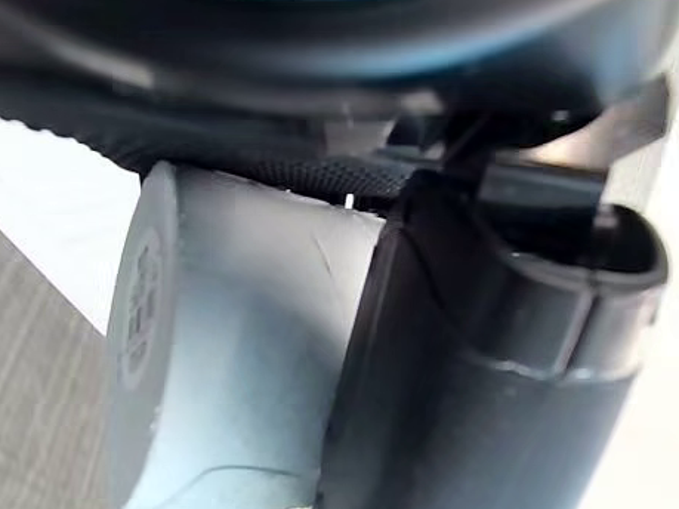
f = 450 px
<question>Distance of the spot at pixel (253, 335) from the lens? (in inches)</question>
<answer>3.0 in</answer>
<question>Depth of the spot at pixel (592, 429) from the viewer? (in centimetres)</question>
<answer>5.6 cm</answer>
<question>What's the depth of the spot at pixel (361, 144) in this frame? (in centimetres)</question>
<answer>6.4 cm</answer>
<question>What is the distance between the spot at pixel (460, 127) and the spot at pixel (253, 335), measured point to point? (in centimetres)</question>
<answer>4.6 cm</answer>
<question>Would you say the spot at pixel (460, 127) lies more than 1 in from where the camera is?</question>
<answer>yes</answer>
